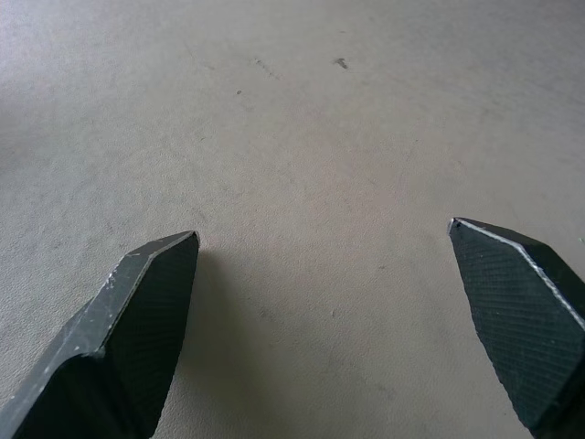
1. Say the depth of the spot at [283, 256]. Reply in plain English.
10.6 cm.
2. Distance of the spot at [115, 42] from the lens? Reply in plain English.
The depth is 15.6 cm.
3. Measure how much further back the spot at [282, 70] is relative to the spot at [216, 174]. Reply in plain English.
3.7 cm farther.
